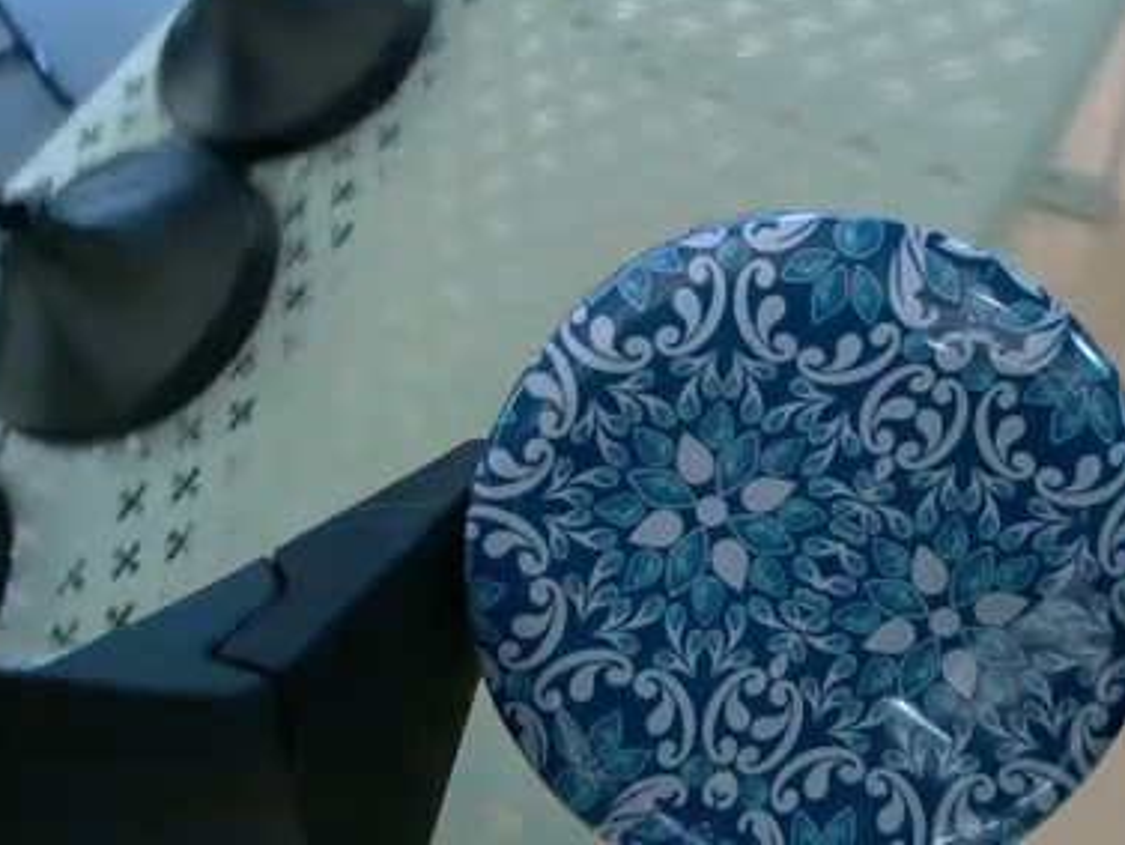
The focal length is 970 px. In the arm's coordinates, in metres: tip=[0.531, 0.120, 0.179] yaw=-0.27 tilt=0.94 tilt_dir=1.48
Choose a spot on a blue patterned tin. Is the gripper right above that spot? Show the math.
Blue patterned tin: pixel (816, 521)
Where the gripper would land: (787, 485)
Gap right in the picture ≈ 0.006 m
Gap up in the picture ≈ -0.013 m
Picture right, in the arm's axes = (cos(yaw), sin(yaw)) = (cos(-0.27), sin(-0.27)) = (0.964, -0.267)
Picture up, in the arm's axes = (-sin(yaw), cos(yaw)) = (0.267, 0.964)
Move = gap right × picture right + gap up × picture up = 0.006 × (0.964, -0.267) + (-0.013) × (0.267, 0.964) = (0.002, -0.014) m
New position = tip + move = (0.531, 0.120) + (0.002, -0.014) = (0.533, 0.106) m
Distance to move = √(0.002² + (-0.014)²) = 0.014 m
Lined up (within 0.02 m)? 0.014 < 0.02, so yes
